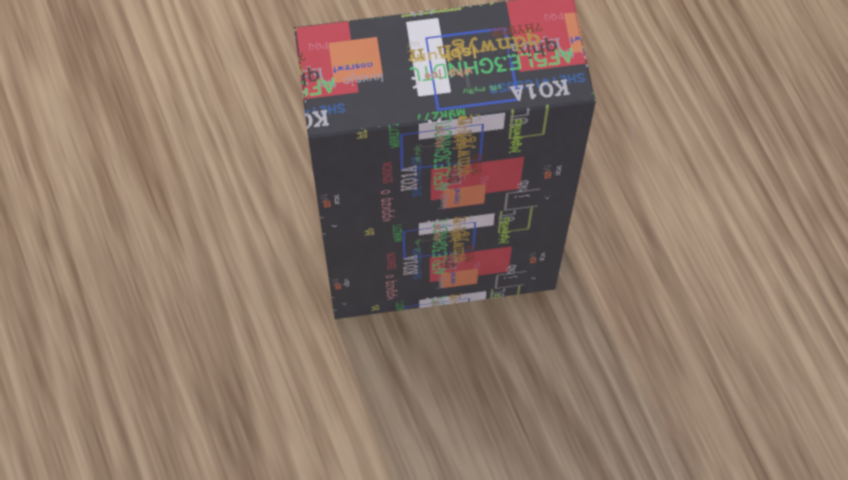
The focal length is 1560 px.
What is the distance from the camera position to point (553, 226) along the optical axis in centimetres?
59.0

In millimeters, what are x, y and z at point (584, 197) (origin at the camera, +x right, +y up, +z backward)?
(69, 18, -670)

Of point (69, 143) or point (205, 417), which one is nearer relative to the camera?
point (205, 417)

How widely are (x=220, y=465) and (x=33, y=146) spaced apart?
168mm

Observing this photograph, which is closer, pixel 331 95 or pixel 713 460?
pixel 331 95

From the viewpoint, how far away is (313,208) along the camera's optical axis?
66.8cm

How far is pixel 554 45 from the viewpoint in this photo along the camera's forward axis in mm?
509

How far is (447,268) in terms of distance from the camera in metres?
0.614

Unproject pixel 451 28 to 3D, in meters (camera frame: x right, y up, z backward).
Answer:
(0.009, 0.069, -0.511)

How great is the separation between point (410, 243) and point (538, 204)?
51mm

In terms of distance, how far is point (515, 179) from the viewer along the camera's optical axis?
1.793ft

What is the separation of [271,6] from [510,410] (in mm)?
217

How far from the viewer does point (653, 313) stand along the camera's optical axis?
64.9 cm

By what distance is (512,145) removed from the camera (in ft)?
1.711

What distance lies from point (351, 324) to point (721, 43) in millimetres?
211

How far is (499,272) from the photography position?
0.625m

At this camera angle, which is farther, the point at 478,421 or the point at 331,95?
the point at 478,421
